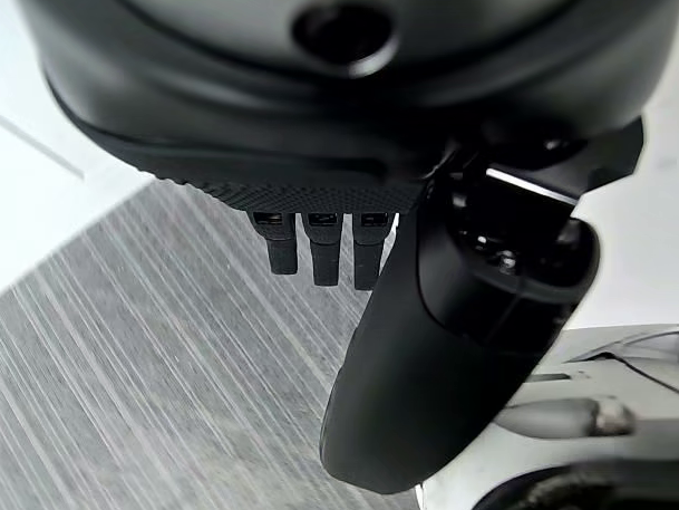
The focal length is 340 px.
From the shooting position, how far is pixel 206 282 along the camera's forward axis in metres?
0.611

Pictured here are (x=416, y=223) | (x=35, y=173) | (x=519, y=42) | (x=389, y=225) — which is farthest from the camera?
(x=35, y=173)

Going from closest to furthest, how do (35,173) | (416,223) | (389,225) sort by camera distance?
(416,223), (389,225), (35,173)

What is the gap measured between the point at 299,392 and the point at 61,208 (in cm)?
51.0

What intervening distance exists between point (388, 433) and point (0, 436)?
84.6 cm

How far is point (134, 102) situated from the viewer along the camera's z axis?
0.053 m

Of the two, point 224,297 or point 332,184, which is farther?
point 224,297

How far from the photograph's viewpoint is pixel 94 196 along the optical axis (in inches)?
24.06

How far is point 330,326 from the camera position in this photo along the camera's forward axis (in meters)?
0.581

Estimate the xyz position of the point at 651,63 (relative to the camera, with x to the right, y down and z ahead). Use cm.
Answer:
(3.9, -2.4, 4.1)

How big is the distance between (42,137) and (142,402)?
1.424 ft

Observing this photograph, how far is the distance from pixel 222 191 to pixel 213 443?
2.033 feet

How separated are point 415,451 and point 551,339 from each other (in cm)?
4.1

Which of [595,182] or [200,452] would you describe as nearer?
[595,182]

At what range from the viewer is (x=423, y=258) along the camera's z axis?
6.1 cm

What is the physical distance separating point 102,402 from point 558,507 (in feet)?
2.388

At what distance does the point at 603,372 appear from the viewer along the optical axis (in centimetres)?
9.4

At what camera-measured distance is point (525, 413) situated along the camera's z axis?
0.082 m

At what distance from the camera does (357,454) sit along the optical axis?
8.7 centimetres

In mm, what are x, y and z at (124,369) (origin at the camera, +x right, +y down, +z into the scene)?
(-378, 203, 600)

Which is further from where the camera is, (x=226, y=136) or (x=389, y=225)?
(x=389, y=225)

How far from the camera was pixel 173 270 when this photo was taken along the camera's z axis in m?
0.621

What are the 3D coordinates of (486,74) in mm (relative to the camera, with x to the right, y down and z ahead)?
(20, -25, 47)
